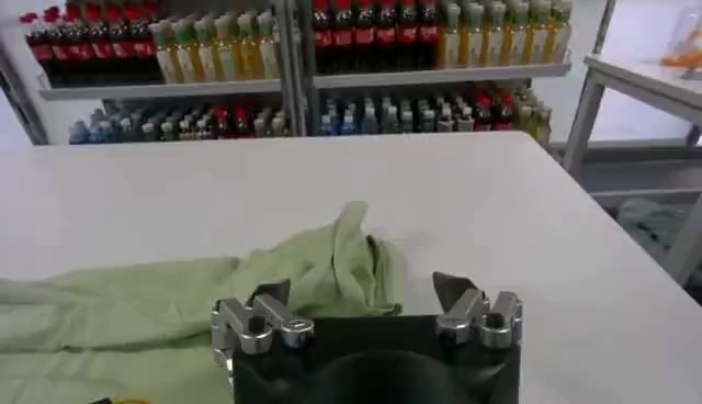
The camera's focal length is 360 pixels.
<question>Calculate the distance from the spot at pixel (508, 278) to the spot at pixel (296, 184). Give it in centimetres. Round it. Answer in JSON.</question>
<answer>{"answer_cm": 29}</answer>
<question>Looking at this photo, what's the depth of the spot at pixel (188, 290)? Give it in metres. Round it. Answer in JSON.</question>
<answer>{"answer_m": 0.34}</answer>
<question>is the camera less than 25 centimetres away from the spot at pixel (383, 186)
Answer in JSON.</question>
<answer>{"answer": false}</answer>
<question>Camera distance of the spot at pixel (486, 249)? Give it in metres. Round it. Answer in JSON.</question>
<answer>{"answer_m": 0.37}</answer>
